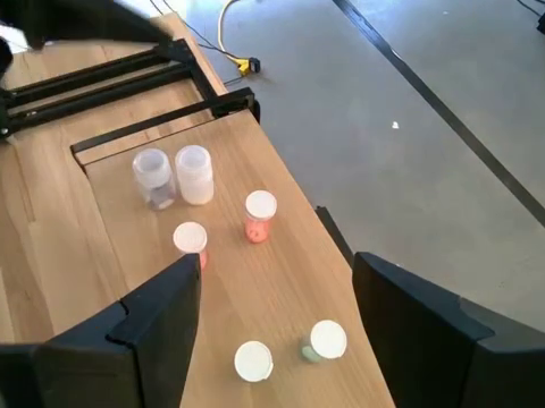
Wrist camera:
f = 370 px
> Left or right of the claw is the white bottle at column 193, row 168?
left
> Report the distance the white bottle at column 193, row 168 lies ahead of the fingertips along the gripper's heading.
0.231 m
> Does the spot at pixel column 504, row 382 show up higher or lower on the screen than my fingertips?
lower
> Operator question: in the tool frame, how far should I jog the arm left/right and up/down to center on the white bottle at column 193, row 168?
left: 0.061 m, down: 0.032 m
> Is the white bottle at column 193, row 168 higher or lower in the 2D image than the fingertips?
higher
